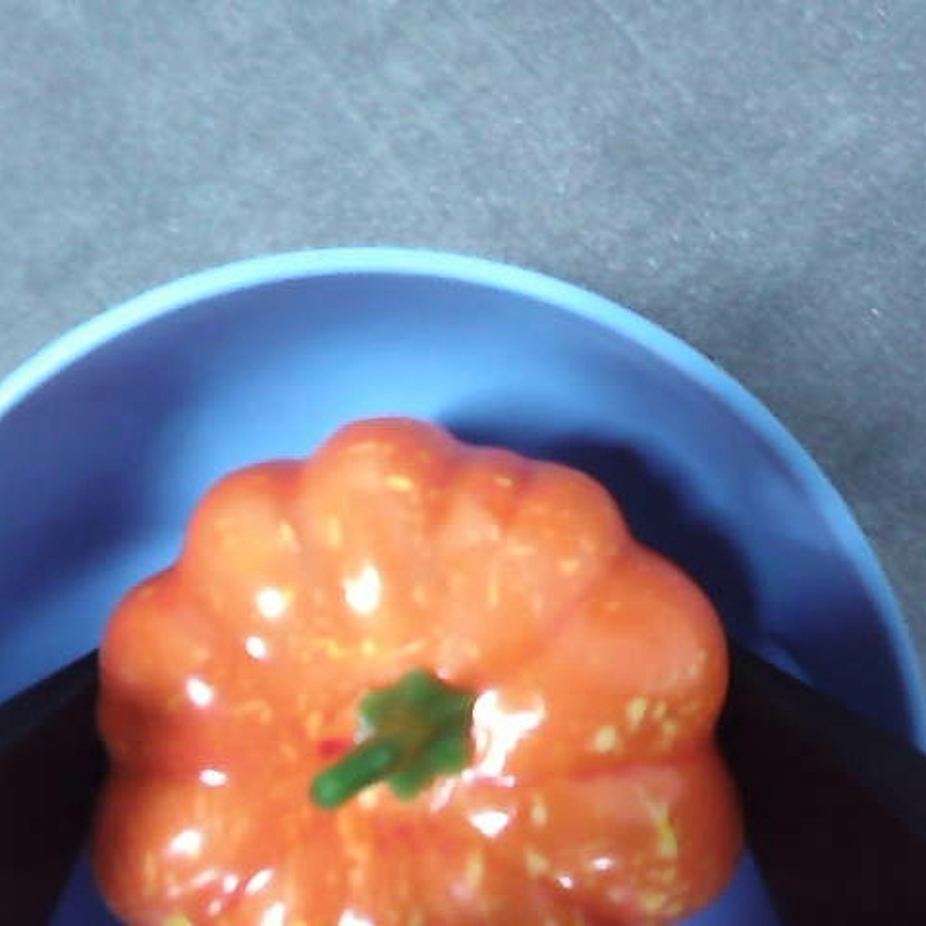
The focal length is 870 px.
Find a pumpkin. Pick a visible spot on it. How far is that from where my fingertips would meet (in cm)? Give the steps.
Where the fingertips would meet: at (421, 669), depth ≈ 12.3 cm
Pumpkin: at (417, 726), depth ≈ 9.0 cm
Ahead = object depth − fingertip depth = 9.0 − 12.3 = -3.3 cm
Right of the fingertips ≈ -0.1 cm
Down from the fingertips ≈ -0.2 cm
Straight-line distance = √(ahead² + right² + down²) = √((-3.3)² + (-0.1)² + (-0.2)²) = 3.3 cm
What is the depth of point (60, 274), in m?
0.16
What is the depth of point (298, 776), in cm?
9.6
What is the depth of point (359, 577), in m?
0.10
